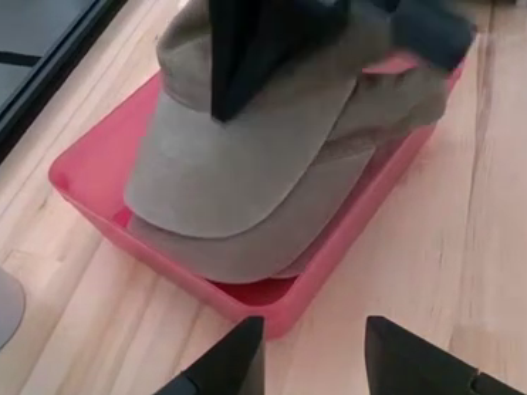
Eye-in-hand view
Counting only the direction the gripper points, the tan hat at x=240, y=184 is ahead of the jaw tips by 17.5 centimeters.
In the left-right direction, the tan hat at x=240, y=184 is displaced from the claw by 3.1 centimeters to the left.
